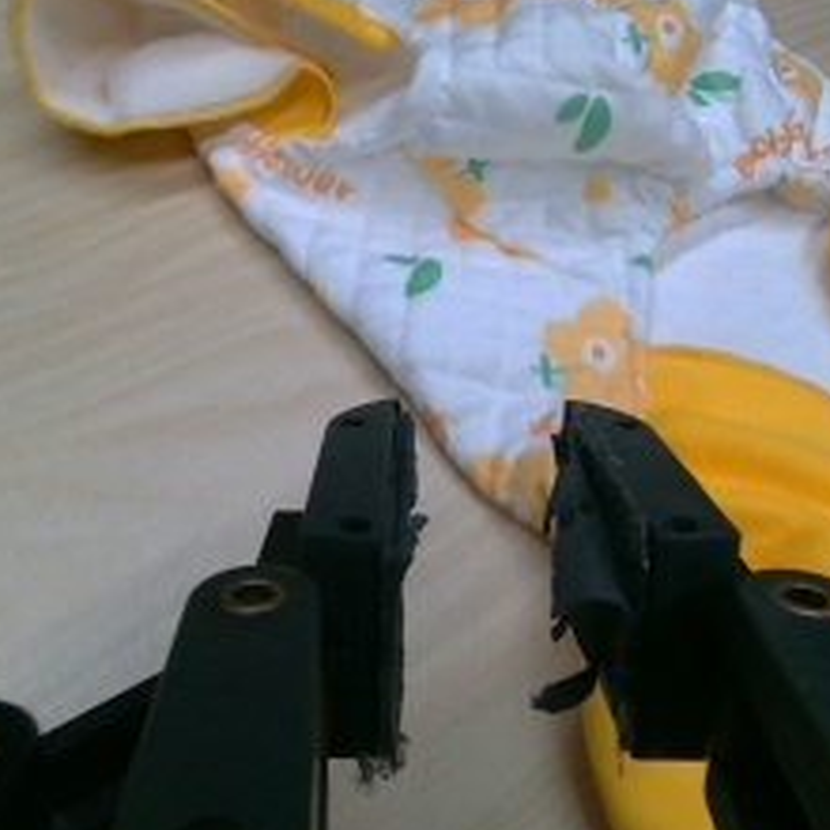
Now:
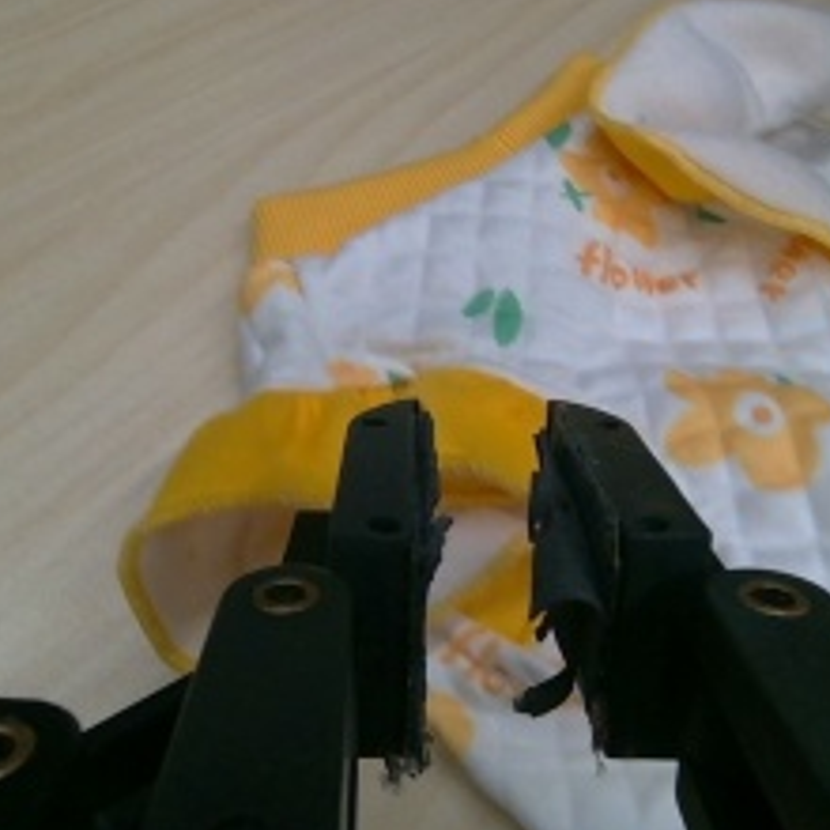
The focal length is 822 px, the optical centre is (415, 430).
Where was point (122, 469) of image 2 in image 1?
[168, 198]
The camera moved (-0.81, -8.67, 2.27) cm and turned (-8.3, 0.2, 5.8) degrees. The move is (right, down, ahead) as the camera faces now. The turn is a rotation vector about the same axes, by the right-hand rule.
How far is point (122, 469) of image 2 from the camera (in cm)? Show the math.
Same point in image 1: (168, 198)
Lens distortion: small
Corrected for the turn = (168, 198) rotated by (8.3, -0.2, -5.8) degrees = (122, 91)
Parallax in y = 91 − 469 = -378 px
Pixels from centre = 91 − 430 = -339 px
Depth = (focal length × move down − pixels from centre × move ahead) ÷ parallax = (822 × (-8.67) − (-339) × 2.27) ÷ (-378) = (-7126.74 − (-769.53)) ÷ (-378) = -6357.21 ÷ (-378) = 16.8 cm
